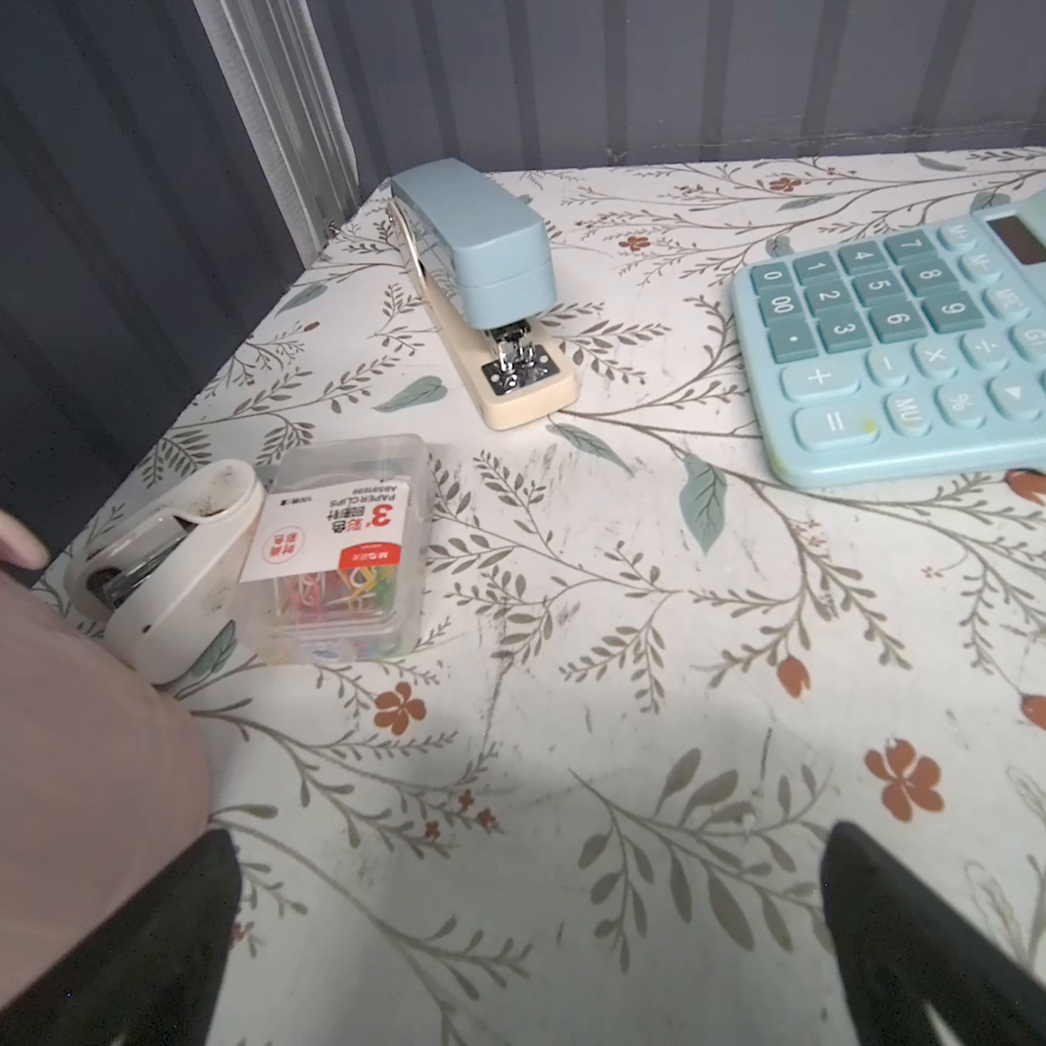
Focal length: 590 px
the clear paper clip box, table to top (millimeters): 27
